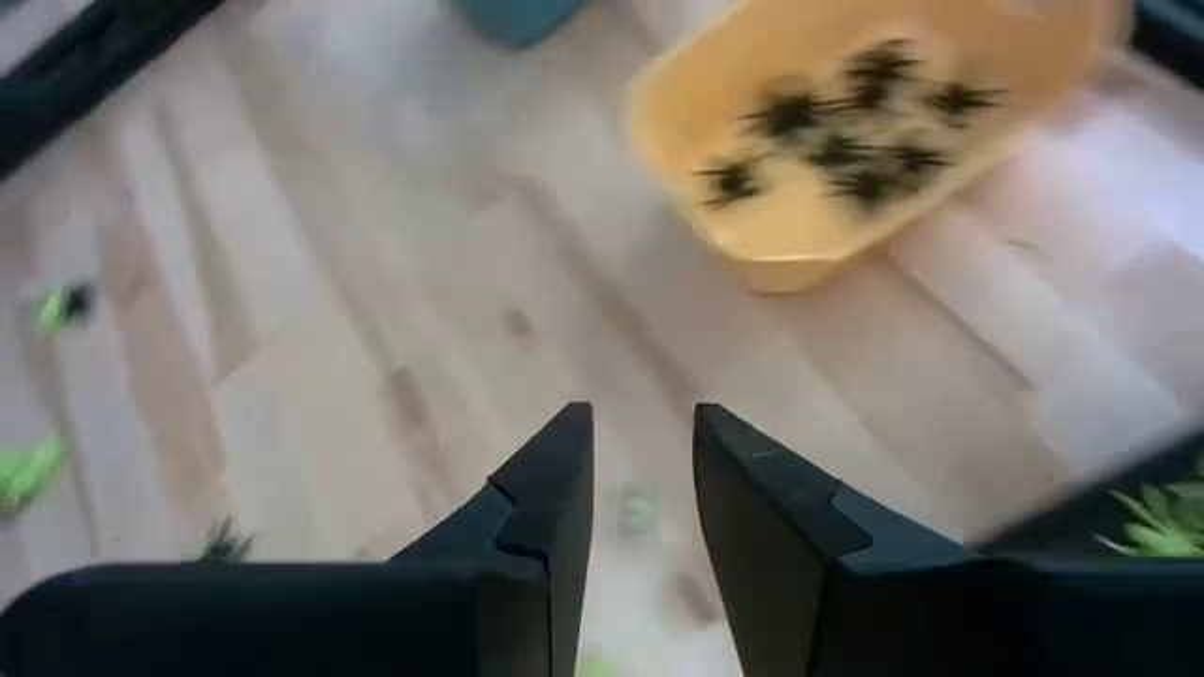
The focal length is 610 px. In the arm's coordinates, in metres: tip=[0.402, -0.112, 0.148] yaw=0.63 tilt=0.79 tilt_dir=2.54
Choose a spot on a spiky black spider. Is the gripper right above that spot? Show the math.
Spiky black spider: at (868, 185)
Going straight down, the gripper lands at: (747, 512)
Error right in the picture ≈ 0.063 m
Error up in the picture ≈ 0.130 m
Picture right, in the arm's axes = (cos(yaw), sin(yaw)) = (cos(0.63), sin(0.63)) = (0.808, 0.589)
Picture up, in the arm's axes = (-sin(yaw), cos(yaw)) = (-0.589, 0.808)
Move = error right × picture right + error up × picture up = 0.063 × (0.808, 0.589) + 0.130 × (-0.589, 0.808) = (-0.026, 0.142) m
Goal = tip + move = (0.402, -0.112) + (-0.026, 0.142) = (0.376, 0.030) m
Length of the move = √((-0.026)² + 0.142²) = 0.144 m
Lined up (within 0.02 m)? 0.144 ≥ 0.02, so no
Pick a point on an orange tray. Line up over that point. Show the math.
Orange tray: at (783, 213)
Going straight down, the gripper lands at: (747, 512)
Error right in the picture ≈ 0.028 m
Error up in the picture ≈ 0.123 m
Picture right, in the arm's axes = (cos(yaw), sin(yaw)) = (cos(0.63), sin(0.63)) = (0.808, 0.589)
Picture up, in the arm's axes = (-sin(yaw), cos(yaw)) = (-0.589, 0.808)
Move = error right × picture right + error up × picture up = 0.028 × (0.808, 0.589) + 0.123 × (-0.589, 0.808) = (-0.050, 0.116) m
Goal = tip + move = (0.402, -0.112) + (-0.050, 0.116) = (0.352, 0.004) m
Length of the move = √((-0.050)² + 0.116²) = 0.126 m
Already lined up (within 0.02 m)? 0.126 ≥ 0.02, so no
